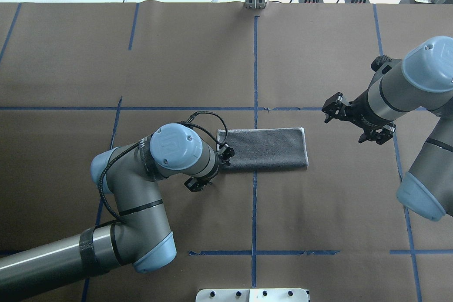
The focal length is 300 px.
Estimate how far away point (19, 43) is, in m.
0.976
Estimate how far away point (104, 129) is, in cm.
86.8
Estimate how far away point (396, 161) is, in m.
0.843
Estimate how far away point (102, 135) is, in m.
0.862
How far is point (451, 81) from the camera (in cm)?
39.7
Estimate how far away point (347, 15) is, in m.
1.021
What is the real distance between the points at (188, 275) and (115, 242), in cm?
29.0
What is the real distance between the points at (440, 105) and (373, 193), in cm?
42.2
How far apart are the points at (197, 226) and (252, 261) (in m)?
0.163
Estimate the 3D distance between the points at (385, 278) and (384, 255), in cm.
5.3
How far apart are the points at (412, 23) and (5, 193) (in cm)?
130.6
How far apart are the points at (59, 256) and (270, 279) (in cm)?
44.8
